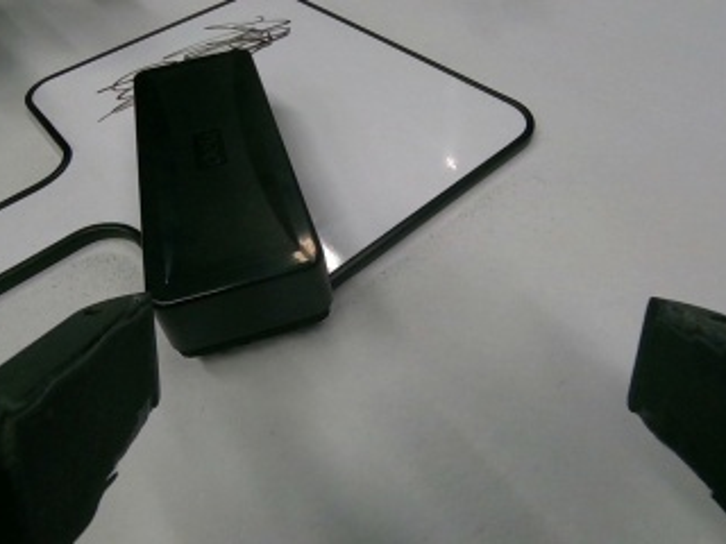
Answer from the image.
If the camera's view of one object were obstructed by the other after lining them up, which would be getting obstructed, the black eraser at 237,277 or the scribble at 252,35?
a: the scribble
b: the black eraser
a: the scribble
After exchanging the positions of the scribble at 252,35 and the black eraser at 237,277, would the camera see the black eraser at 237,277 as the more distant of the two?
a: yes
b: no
a: yes
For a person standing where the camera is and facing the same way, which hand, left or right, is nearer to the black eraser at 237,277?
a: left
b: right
a: left
